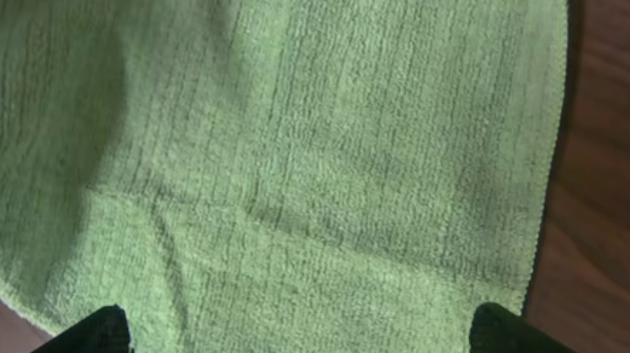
Operator: how far away is the surface at x=49, y=125 from the camera in this shot
Report lengths in cm. Leave out the unit.
Robot: 22.7
Operator: What's the range from the camera to the surface at x=53, y=155? Report lengths in cm. Leave out the unit.
Robot: 22.7
Operator: What is the distance between the camera and the surface at x=138, y=326? Report lengths in cm. Leave out the unit.
Robot: 22.4
Operator: Range to the surface at x=297, y=128? Report lengths in cm. Leave out the unit.
Robot: 21.8
Operator: How far away does the surface at x=310, y=41 sit from the point where this was shot? Report lengths in cm. Leave out the unit.
Robot: 22.1
Operator: In this picture, how far from the camera is the surface at x=371, y=13? Report lengths in cm. Leave out the unit.
Robot: 21.7
Operator: Range to the surface at x=394, y=211? Report lengths in cm. Leave out the unit.
Robot: 20.5
